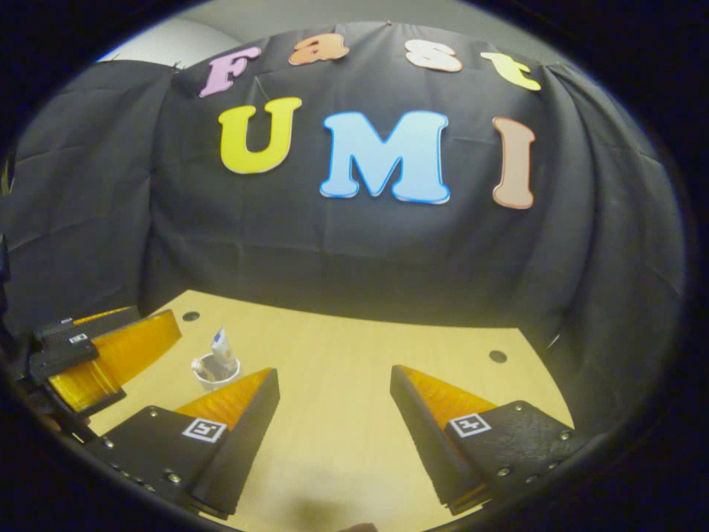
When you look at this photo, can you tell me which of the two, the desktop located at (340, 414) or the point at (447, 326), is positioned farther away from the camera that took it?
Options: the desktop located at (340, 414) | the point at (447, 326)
the point at (447, 326)
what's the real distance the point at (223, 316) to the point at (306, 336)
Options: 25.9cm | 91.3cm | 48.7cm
25.9cm
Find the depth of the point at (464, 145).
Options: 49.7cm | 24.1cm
49.7cm
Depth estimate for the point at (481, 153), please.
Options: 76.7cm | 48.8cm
48.8cm
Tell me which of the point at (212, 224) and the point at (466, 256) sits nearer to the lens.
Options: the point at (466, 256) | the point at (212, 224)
the point at (466, 256)
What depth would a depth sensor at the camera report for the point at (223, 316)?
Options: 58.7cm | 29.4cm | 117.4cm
58.7cm
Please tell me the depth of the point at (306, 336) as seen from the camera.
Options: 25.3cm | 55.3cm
55.3cm
